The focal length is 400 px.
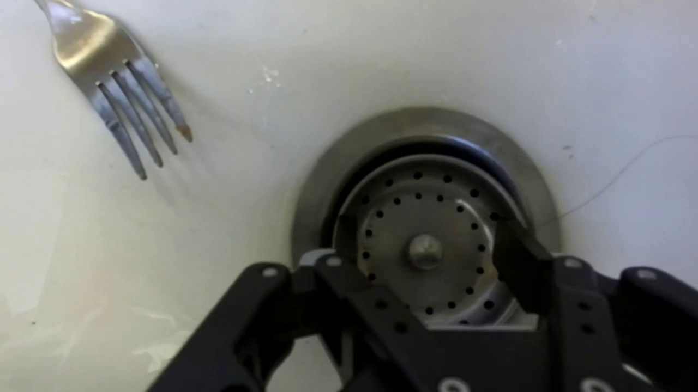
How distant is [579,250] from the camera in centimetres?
16.5

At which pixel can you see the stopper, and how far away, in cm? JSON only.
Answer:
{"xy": [426, 252], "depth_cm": 16.5}

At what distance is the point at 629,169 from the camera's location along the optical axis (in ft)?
0.546

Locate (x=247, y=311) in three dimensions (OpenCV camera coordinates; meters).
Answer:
(-0.026, 0.028, 0.098)

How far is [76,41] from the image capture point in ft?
0.483

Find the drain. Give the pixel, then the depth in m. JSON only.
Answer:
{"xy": [426, 120], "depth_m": 0.162}

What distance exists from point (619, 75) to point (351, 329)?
0.512 feet

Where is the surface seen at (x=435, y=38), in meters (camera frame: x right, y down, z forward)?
(0.034, -0.065, 0.163)

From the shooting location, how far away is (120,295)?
14.6cm

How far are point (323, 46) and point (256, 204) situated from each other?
0.223 feet

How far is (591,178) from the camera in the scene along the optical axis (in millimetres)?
166

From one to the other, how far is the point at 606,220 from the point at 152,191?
0.593 feet

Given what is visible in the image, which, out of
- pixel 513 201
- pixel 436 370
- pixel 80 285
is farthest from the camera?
pixel 513 201

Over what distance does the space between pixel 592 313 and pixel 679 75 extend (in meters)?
0.137

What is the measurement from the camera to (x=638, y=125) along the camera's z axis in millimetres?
167

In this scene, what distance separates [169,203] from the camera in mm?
150

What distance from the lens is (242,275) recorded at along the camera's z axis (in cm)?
11.4

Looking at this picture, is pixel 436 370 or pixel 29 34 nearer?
pixel 436 370

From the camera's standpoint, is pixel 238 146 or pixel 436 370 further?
pixel 238 146
